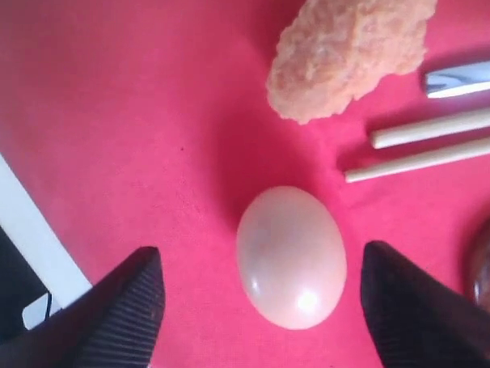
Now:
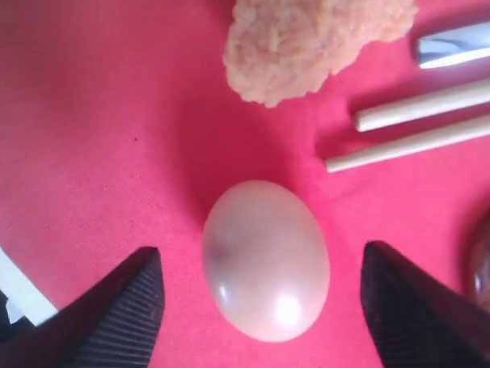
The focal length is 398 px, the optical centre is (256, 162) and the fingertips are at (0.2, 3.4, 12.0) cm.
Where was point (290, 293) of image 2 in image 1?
[311, 287]
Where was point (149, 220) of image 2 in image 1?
[188, 220]
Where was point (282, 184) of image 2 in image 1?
[307, 190]
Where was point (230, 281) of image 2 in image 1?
[260, 276]
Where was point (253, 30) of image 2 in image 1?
[293, 62]
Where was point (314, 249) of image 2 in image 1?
[333, 250]
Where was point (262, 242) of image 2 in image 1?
[289, 239]
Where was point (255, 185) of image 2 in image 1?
[284, 190]
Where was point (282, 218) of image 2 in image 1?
[307, 218]
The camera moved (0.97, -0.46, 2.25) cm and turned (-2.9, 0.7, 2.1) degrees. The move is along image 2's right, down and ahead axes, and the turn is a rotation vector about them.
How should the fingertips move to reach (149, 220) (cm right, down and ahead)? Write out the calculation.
In image 1: (188, 220)
Lens distortion: small
Without the rotation = (188, 220) rotated by (2.9, -0.7, -2.1) degrees = (185, 202)
Disparity in x = 185 - 149 = 36 px
Pixels from centre = 185 - 256 = -71 px
Depth = (focal length · move right - pixels from centre · move ahead) / disparity = (398 · 0.97 - (-71) · 2.25) / 36 = (386.06 - (-159.75)) / 36 = 545.81 / 36 = 15.2 cm
Right of the camera = (x - centre x) · depth / focal length = (149 - 256) · 15.2 / 398 = -4.1 cm
Down from the camera = (y - centre y) · depth / focal length = (220 - 162) · 15.2 / 398 = 2.2 cm
Offset = (right, down, depth) - fingertips = (-4.1, 2.2, 15.2) - (0.2, 3.4, 12.0) = (-4.3, -1.2, 3.2) cm
Between the fingers? no
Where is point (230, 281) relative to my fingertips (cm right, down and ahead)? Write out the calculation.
In image 1: (260, 276)
Lens distortion: small
Without the rotation = (260, 276) rotated by (2.9, -0.7, -2.1) degrees = (259, 254)
Disparity in x = 259 - 230 = 29 px
Pixels from centre = 259 - 256 = 3 px
Depth = (focal length · move right - pixels from centre · move ahead) / disparity = (398 · 0.97 - 3 · 2.25) / 29 = (386.06 - 6.75) / 29 = 379.31 / 29 = 13.1 cm
Right of the camera = (x - centre x) · depth / focal length = (230 - 256) · 13.1 / 398 = -0.9 cm
Down from the camera = (y - centre y) · depth / focal length = (281 - 162) · 13.1 / 398 = 3.9 cm
Offset = (right, down, depth) - fingertips = (-0.9, 3.9, 13.1) - (0.2, 3.4, 12.0) = (-1.1, 0.5, 1.1) cm
Between the fingers? maybe
